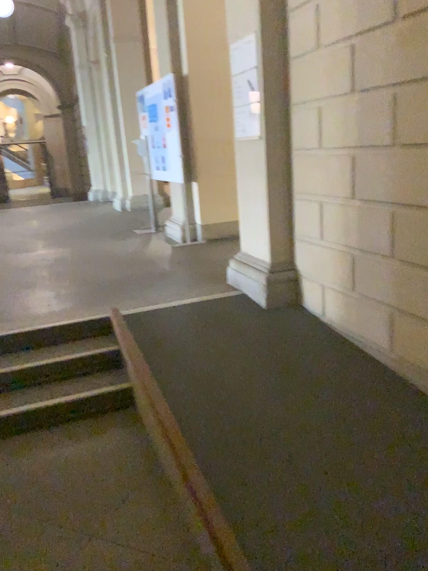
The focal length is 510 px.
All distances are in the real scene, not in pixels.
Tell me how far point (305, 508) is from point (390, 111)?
6.14 ft

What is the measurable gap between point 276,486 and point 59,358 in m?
1.87

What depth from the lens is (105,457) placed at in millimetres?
2693

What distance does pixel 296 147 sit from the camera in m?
3.46

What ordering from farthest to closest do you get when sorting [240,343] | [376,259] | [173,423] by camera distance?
[240,343] → [376,259] → [173,423]

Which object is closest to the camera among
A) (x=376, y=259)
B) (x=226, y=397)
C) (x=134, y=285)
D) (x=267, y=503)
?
(x=267, y=503)

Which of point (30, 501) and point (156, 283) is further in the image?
point (156, 283)

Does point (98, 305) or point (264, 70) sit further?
point (98, 305)

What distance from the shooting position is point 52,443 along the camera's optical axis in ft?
9.42

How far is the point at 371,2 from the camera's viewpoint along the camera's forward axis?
2.52 metres

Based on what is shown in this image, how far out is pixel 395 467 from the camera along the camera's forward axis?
2087 millimetres

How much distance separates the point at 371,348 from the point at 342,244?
65 centimetres

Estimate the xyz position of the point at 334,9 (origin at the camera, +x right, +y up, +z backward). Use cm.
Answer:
(67, 154, -281)

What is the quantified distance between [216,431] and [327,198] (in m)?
1.64

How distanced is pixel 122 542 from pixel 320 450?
0.89m

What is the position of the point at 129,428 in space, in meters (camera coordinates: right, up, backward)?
(-0.48, -0.81, -2.96)

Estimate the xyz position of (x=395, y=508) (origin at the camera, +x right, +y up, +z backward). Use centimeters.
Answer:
(66, -81, -189)

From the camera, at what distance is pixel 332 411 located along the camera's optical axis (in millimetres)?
2462

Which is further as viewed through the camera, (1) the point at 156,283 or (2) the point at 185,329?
(1) the point at 156,283

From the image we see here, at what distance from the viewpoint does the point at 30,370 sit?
3.36m

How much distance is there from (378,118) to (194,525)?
83.5 inches

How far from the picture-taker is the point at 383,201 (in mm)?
2689

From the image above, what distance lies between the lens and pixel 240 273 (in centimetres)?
415
